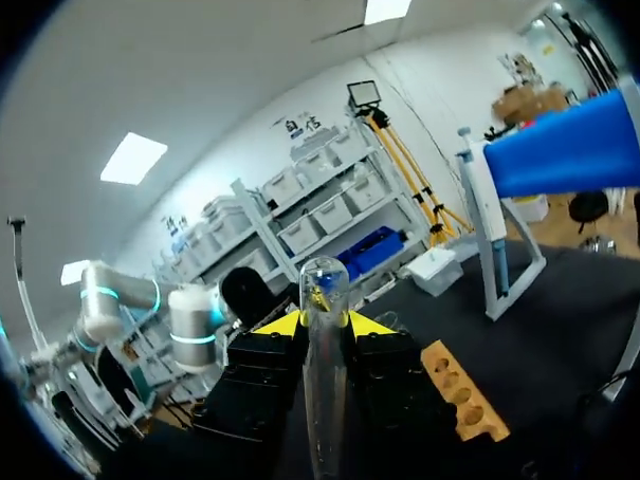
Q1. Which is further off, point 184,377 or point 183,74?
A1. That would be point 184,377.

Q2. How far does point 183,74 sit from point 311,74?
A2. They're about 1.54 m apart.

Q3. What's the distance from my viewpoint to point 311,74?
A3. Point 311,74 sits about 2.13 m away.

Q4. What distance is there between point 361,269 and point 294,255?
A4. That's roughly 0.57 m.

